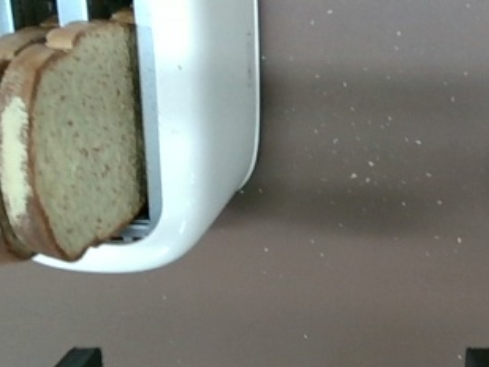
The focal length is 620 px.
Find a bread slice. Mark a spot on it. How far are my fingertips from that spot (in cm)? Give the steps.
Where the fingertips would meet: at (286, 360), depth ≈ 16.4 cm
Bread slice: at (68, 128), depth ≈ 27.4 cm
Forward = object depth - fingertip depth = 27.4 - 16.4 = 11.0 cm
Right of the fingertips ≈ -10.4 cm
Down from the fingertips ≈ -6.2 cm
Distance = sqrt(forward^2 + right^2 + down^2) = sqrt(11.0^2 + (-10.4)^2 + (-6.2)^2) = 16.4 cm
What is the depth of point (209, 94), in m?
0.335
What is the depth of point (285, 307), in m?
0.524
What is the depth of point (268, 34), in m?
0.469
